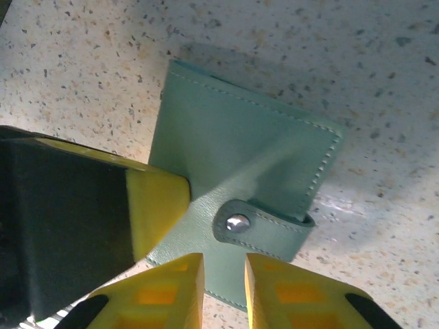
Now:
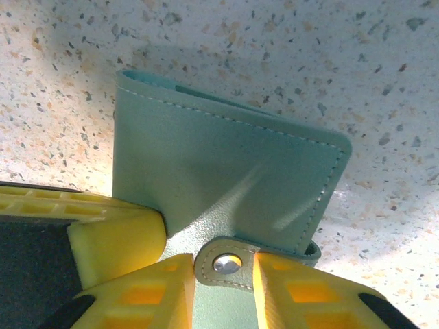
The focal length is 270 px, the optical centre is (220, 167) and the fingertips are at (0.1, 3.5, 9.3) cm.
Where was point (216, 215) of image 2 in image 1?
[233, 182]
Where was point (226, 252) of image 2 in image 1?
[238, 213]
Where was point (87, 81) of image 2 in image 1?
[141, 67]
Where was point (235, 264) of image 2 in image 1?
[244, 224]
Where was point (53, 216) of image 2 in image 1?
[114, 162]
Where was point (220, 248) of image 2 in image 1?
[233, 209]
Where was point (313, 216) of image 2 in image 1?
[311, 188]
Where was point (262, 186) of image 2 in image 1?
[272, 159]
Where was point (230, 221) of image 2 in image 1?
[244, 187]
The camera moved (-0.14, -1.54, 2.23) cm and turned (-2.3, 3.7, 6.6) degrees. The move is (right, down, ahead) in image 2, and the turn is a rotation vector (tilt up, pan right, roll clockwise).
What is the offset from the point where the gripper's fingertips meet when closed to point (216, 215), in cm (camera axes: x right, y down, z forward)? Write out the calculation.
Match in image 1: (233, 182)
Lens distortion: small
Without the rotation = (233, 182) rotated by (2.3, -3.7, -6.6) degrees = (217, 171)
Shift in y = 171 − 215 = -44 px
Pixels from centre = 171 − 167 = 4 px
Depth = (focal length × move down − pixels from centre × move ahead) ÷ shift = (270 × (-1.54) − 4 × 2.23) ÷ (-44) = (-415.8 − 8.92) ÷ (-44) = -424.72 ÷ (-44) = 9.7 cm
Right of the camera = (x − centre x) × depth ÷ focal length = (216 − 220) × 9.7 ÷ 270 = -0.1 cm
Down from the camera = (y − centre y) × depth ÷ focal length = (215 − 167) × 9.7 ÷ 270 = 1.7 cm
From the fingertips = (right, down, depth) − fingertips = (-0.1, 1.7, 9.7) − (0.1, 3.5, 9.3) = (-0.2, -1.8, 0.4) cm
Between the fingers? maybe
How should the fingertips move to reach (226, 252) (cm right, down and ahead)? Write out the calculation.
Match in image 1: (238, 213)
Lens distortion: small
Without the rotation = (238, 213) rotated by (2.3, -3.7, -6.6) degrees = (225, 200)
Shift in y = 200 − 252 = -52 px
Pixels from centre = 200 − 167 = 33 px
Depth = (focal length × move down − pixels from centre × move ahead) ÷ shift = (270 × (-1.54) − 33 × 2.23) ÷ (-52) = (-415.8 − 73.59) ÷ (-52) = -489.39 ÷ (-52) = 9.4 cm
Right of the camera = (x − centre x) × depth ÷ focal length = (226 − 220) × 9.4 ÷ 270 = 0.2 cm
Down from the camera = (y − centre y) × depth ÷ focal length = (252 − 167) × 9.4 ÷ 270 = 3.0 cm
From the fingertips = (right, down, depth) − fingertips = (0.2, 3.0, 9.4) − (0.1, 3.5, 9.3) = (0.1, -0.5, 0.1) cm
Between the fingers? yes
